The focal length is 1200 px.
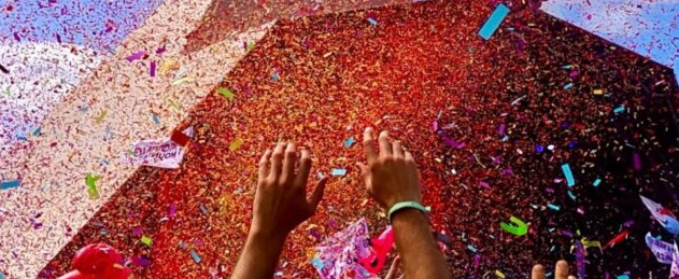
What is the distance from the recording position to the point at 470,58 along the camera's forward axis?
18.4 meters

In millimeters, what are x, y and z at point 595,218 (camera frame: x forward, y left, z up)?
(19993, -4295, -1320)

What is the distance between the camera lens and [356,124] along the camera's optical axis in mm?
17607

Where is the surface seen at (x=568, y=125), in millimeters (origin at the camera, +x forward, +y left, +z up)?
(18810, -3617, 219)

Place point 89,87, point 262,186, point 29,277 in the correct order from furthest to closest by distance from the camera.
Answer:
1. point 89,87
2. point 29,277
3. point 262,186

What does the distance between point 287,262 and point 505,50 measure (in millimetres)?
4867

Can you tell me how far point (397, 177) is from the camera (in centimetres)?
216

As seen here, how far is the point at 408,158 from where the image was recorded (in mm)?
2201

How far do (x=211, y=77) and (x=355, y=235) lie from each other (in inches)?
271

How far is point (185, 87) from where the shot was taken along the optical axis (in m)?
19.3

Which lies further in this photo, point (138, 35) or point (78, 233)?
point (138, 35)

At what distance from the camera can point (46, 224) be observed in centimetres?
1840

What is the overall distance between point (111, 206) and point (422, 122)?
15.7 feet

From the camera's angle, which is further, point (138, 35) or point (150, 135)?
point (138, 35)

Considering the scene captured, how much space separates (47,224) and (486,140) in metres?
6.81

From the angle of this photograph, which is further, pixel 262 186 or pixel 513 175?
pixel 513 175

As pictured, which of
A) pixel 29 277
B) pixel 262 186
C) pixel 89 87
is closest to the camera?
pixel 262 186

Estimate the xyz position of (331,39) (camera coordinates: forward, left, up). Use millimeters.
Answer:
(18477, 115, 1538)

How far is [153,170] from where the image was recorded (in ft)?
59.6

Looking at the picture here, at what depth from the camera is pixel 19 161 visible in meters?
20.4

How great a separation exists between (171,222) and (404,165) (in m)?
16.3

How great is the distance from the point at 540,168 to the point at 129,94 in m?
7.16

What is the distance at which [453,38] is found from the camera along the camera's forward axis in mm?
18589
